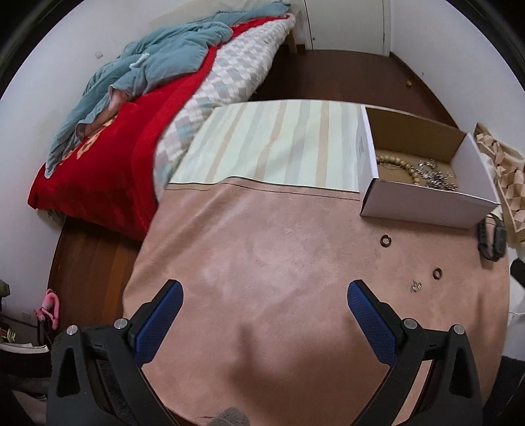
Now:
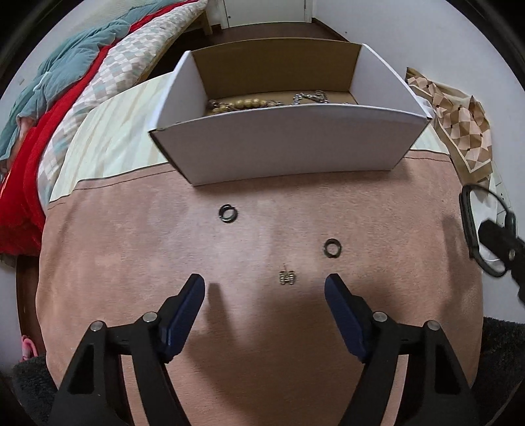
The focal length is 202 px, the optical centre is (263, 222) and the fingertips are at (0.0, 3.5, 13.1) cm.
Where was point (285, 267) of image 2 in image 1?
[413, 281]
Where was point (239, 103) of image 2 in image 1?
[387, 158]
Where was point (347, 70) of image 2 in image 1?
[452, 149]
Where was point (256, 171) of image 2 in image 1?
[404, 216]
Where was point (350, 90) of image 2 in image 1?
[451, 163]
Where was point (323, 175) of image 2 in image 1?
[435, 227]
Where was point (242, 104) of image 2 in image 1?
[389, 160]
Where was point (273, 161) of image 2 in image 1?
[418, 213]
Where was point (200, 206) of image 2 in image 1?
[365, 231]
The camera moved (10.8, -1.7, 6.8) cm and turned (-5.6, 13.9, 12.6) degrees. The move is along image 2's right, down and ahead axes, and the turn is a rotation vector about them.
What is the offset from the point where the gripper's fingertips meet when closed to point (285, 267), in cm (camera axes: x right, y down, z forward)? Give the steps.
In image 1: (413, 281)
Lens distortion: too large to triangulate
Depth ~ 13.4 cm
Right of the camera = (x - centre x) * depth / focal length = (285 - 263) * 13.4 / 202 = 1.5 cm
Down from the camera = (y - centre y) * depth / focal length = (267 - 222) * 13.4 / 202 = 3.0 cm
From the fingertips = (right, down, depth) - fingertips = (1.5, 3.0, 13.4) - (0.0, 3.5, 13.1) = (1.5, -0.5, 0.3) cm
Would closing now pinch that exact spot? yes
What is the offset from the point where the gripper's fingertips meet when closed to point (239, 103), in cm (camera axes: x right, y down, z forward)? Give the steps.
In image 1: (387, 158)
Lens distortion: too large to triangulate
Depth ~ 17.8 cm
Right of the camera ~ -2.5 cm
Down from the camera ~ -12.1 cm
From the fingertips = (right, down, depth) - fingertips = (-2.5, -12.1, 17.8) - (0.0, 3.5, 13.1) = (-2.5, -15.6, 4.7) cm
Would closing now pinch that exact spot? no
